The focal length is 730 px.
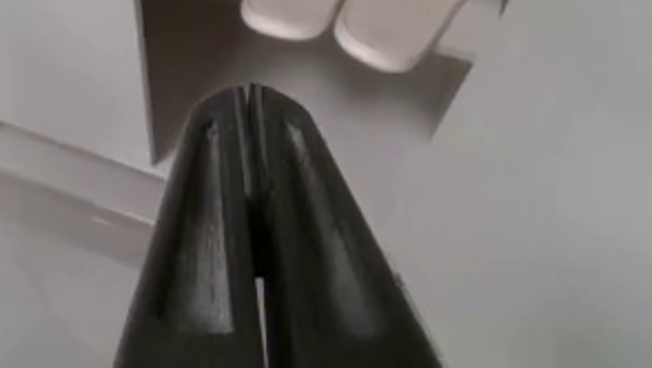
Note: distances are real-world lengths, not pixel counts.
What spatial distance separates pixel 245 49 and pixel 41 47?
11.36 inches

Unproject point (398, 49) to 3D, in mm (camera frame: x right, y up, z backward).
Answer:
(55, 106, -591)

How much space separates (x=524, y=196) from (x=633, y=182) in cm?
10.4

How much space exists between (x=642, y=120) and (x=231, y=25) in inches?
22.36

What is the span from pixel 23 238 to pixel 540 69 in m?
0.688

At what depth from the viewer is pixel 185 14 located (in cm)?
88.0

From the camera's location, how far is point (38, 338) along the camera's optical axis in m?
0.865

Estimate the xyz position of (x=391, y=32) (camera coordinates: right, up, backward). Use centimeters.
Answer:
(5.0, 12.2, -59.9)

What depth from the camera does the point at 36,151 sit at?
91.9 centimetres

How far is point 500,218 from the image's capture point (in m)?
0.578

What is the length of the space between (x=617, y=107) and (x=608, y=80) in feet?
0.051

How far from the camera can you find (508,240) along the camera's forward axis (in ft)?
1.900

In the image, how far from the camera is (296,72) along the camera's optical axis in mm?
874

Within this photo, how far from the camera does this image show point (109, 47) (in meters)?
0.618

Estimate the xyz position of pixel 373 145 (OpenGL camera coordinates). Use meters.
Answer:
(0.051, 0.045, -0.850)

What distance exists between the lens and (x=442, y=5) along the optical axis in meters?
0.624

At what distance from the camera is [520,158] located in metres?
0.531

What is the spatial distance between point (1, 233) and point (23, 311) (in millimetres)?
109
